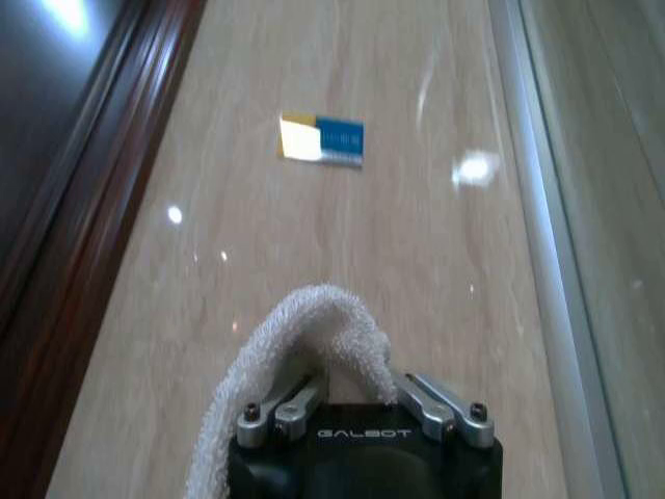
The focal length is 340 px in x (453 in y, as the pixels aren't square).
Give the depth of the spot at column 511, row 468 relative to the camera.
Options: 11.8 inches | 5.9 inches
11.8 inches

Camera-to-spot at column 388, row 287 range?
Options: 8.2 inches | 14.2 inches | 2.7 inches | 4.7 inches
14.2 inches

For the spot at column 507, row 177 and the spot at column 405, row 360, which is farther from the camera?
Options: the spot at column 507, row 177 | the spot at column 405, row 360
the spot at column 507, row 177

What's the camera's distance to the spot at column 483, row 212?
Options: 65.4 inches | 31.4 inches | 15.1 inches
15.1 inches

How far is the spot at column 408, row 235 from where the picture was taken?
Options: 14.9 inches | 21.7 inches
14.9 inches

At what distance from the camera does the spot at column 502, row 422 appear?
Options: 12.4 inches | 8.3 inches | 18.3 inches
12.4 inches

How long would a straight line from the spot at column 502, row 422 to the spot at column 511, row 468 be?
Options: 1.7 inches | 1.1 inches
1.1 inches

